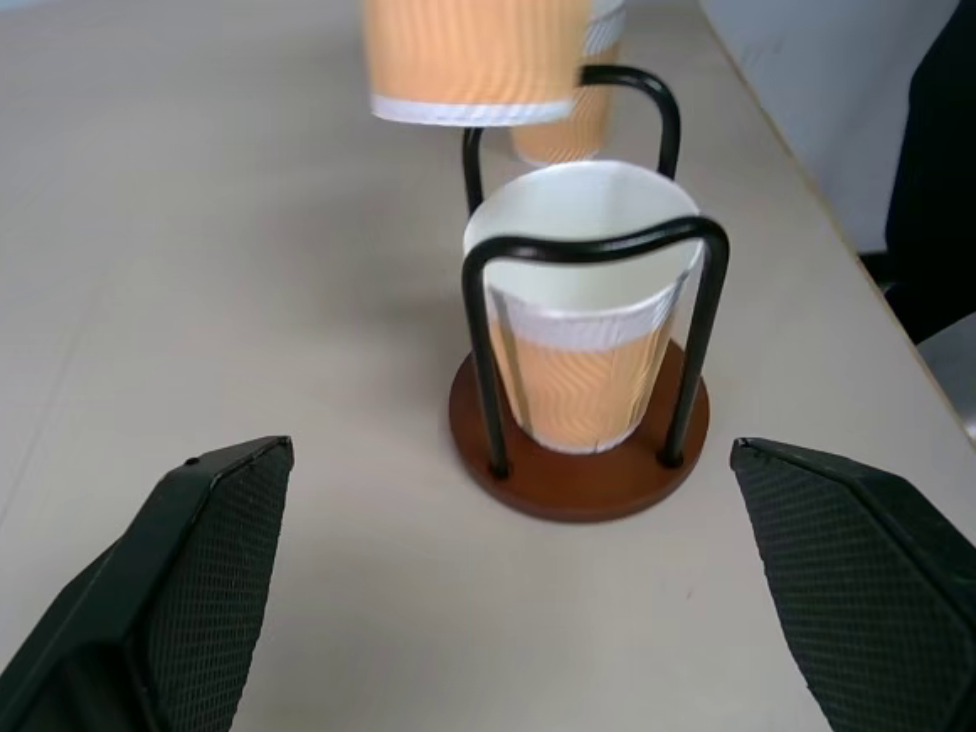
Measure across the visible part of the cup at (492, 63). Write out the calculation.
Physical size ~ 5.3 cm
Edges: (369, 63), (579, 63)
Size in the image = 579 - 369 = 210 px
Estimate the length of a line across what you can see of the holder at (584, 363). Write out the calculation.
Physical size ~ 7.4 cm
Edges: (471, 352), (700, 375)
Size in the image = sqrt((700 - 471)**2 + (375 - 352)**2) = 230 px
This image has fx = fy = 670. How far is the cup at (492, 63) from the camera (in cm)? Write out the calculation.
Distance from the camera = focal length * physical size / size in the image = 670 * 5.3 / 210 = 16.9 cm
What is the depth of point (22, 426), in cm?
32.6
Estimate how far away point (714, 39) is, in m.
0.431
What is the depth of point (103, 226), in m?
0.408
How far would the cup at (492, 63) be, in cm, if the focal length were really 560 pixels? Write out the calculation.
Distance from the camera = focal length * physical size / size in the image = 560 * 5.3 / 210 = 14.1 cm
